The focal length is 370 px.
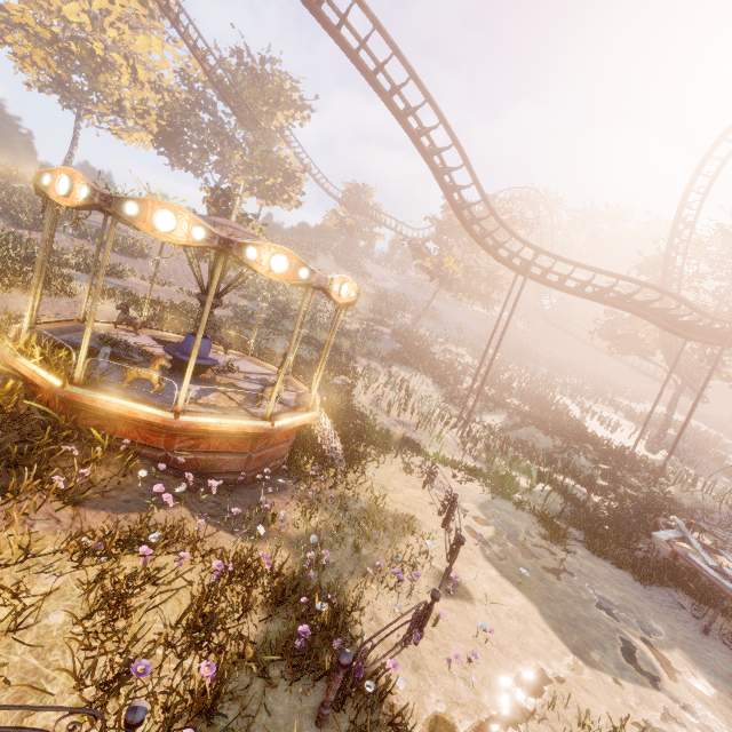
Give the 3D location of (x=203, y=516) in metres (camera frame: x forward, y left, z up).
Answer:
(7.11, 3.16, -2.92)

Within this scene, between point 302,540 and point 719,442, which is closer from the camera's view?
point 302,540

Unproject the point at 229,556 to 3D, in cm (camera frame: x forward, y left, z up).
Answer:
(622, 232, -324)

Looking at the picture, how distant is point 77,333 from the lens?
33.4 ft

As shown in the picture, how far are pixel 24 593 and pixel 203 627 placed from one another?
1989 mm

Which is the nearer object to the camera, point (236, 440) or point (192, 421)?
point (192, 421)

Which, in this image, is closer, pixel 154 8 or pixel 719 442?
pixel 154 8

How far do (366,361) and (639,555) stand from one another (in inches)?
694

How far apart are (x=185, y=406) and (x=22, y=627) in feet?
13.3

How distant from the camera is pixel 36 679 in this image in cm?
349

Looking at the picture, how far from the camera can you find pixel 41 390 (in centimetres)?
762

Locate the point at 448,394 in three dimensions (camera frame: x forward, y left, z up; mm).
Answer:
(27328, -6192, -2092)

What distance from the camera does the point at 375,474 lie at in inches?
444

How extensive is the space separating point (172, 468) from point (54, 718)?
467 cm

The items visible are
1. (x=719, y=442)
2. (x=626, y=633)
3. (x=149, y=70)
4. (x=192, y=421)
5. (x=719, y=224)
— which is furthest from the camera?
(x=719, y=442)

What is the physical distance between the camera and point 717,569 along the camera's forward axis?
1105cm

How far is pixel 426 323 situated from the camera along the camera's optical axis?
47.6 m

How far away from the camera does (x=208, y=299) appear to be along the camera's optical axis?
6992 millimetres

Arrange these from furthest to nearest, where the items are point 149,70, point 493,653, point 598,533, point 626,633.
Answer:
1. point 149,70
2. point 598,533
3. point 626,633
4. point 493,653

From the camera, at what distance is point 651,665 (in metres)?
7.14

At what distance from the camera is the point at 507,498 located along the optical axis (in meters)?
12.7

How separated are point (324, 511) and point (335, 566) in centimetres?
198

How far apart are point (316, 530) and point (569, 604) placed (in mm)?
5879
